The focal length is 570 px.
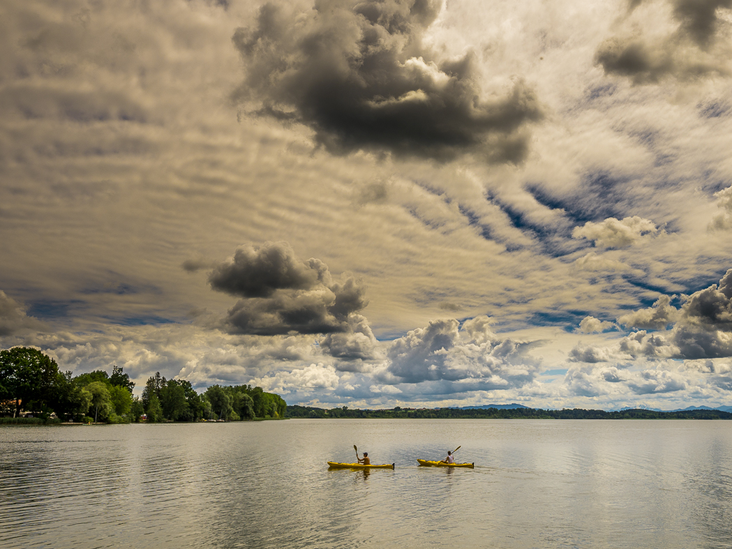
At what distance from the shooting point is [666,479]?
61.5 metres

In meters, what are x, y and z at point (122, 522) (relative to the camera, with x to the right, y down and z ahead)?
(-15.68, 16.51, 40.03)

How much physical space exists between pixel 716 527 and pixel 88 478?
188 feet

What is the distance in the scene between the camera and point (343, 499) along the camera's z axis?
50178 millimetres

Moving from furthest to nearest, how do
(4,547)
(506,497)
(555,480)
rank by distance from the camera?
(555,480) → (506,497) → (4,547)

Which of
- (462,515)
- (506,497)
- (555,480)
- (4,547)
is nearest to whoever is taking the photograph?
(4,547)

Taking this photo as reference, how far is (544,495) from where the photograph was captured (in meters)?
51.4

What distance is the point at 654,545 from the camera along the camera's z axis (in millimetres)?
31880

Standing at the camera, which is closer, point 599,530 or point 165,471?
point 599,530

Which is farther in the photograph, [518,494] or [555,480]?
[555,480]

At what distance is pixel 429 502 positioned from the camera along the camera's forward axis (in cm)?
4883

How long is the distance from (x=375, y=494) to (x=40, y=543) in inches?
1065

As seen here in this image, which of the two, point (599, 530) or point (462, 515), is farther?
point (462, 515)

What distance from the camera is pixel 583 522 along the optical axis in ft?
127

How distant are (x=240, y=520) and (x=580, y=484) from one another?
120ft

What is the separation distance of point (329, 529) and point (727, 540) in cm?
2506

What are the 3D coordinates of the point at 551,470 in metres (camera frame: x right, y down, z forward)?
(24.85, 26.33, 73.30)

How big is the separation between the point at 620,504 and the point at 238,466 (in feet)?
165

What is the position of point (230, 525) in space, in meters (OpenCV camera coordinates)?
(-8.60, 16.67, 39.06)

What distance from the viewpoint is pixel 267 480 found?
6364 cm

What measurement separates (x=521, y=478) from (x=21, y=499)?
48376 mm

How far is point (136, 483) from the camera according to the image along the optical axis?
193 feet

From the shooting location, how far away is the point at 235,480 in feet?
207
